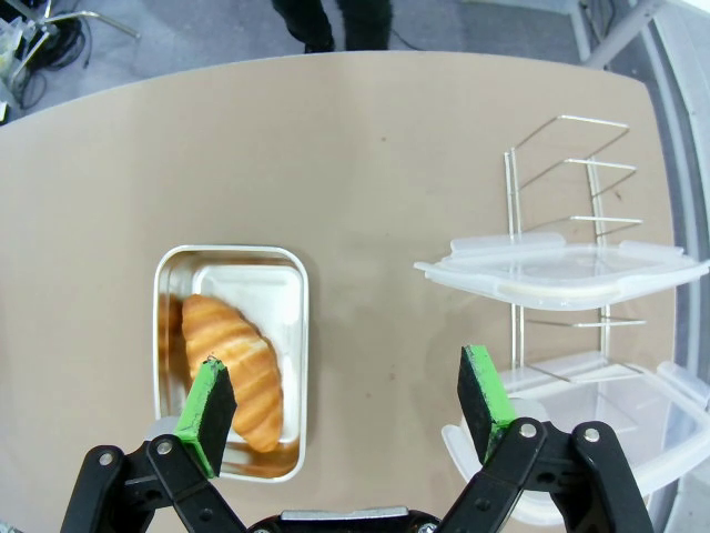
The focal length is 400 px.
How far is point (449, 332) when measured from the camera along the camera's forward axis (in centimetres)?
34.0

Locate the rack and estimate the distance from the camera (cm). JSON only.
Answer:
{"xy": [578, 168], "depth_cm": 33.8}

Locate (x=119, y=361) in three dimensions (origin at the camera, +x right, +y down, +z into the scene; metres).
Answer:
(-0.239, 0.087, 0.354)

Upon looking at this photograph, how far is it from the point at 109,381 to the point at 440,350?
1.090 feet

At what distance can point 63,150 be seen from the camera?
0.369 meters

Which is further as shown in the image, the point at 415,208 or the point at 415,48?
the point at 415,48

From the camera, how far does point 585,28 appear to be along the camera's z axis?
4.011 ft

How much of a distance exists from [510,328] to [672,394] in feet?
0.533

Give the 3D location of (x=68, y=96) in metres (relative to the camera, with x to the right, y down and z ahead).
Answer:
(-1.245, -0.775, 1.306)

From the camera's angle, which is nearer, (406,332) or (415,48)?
(406,332)

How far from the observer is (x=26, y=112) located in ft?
4.339

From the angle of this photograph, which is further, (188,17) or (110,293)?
(188,17)

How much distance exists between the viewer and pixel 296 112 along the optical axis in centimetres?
35.4

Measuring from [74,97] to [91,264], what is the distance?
59.62 inches

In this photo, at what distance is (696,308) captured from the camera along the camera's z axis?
1.129 metres

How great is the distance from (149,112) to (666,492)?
2.009 m

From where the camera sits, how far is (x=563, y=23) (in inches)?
48.29

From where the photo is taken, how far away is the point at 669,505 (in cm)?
112.0
